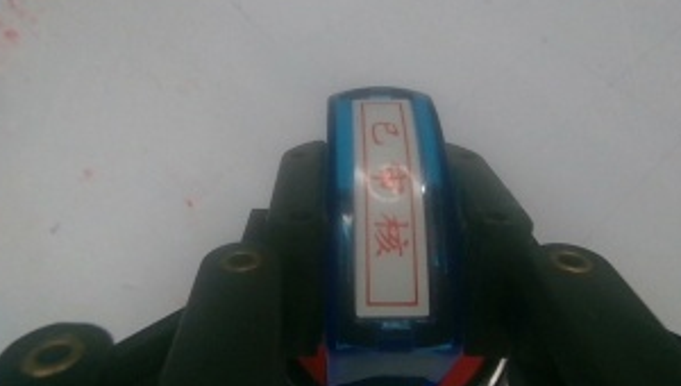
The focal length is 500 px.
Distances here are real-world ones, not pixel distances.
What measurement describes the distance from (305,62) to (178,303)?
0.322 feet

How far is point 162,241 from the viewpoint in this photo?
0.15m

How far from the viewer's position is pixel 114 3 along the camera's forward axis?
20.3 cm

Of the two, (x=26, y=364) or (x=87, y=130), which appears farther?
(x=87, y=130)

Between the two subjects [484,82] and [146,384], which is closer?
[146,384]

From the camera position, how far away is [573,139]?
16.7 cm

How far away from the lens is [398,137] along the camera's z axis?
0.09 m

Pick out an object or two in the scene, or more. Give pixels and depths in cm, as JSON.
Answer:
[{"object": "blue stamp", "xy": [389, 228], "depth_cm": 8.6}]

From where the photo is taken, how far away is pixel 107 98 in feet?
0.58

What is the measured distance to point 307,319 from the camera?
0.08m

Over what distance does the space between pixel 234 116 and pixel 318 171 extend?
0.09 meters

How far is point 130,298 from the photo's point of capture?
140 millimetres

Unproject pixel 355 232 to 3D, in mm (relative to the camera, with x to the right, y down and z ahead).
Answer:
(3, 7, 86)

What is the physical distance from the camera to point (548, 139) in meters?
0.17

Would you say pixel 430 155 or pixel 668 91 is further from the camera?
pixel 668 91

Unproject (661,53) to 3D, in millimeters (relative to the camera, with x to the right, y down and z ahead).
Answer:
(124, -54, 187)

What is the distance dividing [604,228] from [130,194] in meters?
0.15

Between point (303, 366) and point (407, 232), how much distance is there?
0.04 metres
